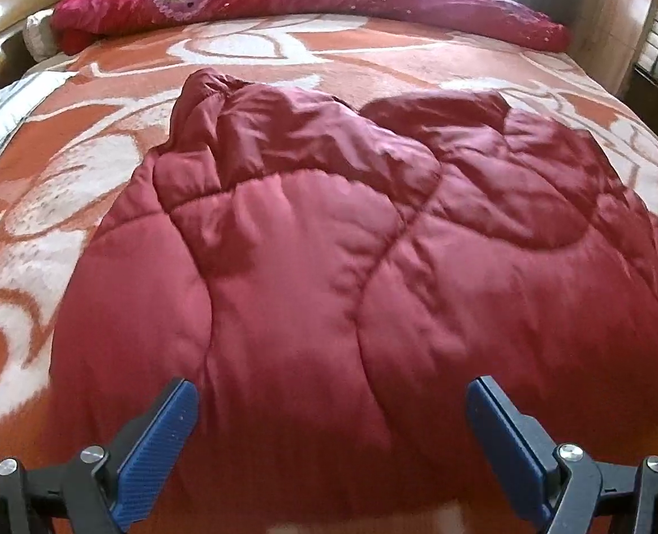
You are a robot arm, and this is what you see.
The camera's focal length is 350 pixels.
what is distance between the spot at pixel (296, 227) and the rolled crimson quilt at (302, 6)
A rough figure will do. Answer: 1.00 meters
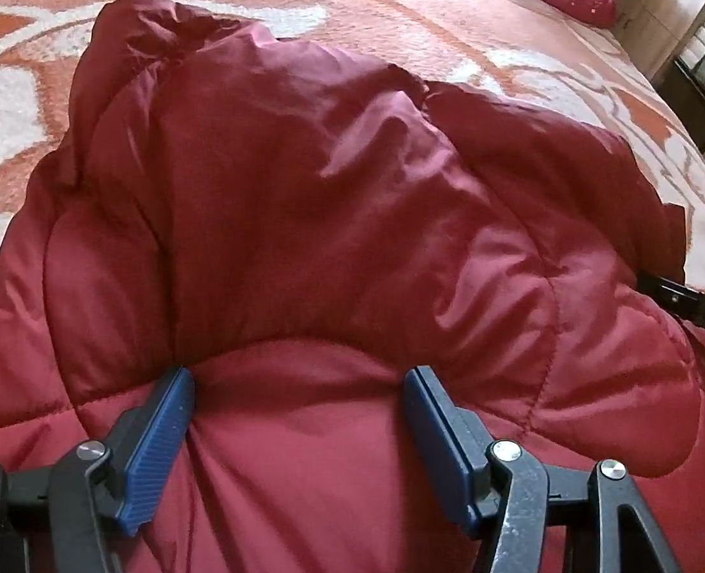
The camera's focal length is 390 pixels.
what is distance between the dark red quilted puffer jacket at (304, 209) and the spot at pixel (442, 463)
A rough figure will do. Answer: 0.08 meters
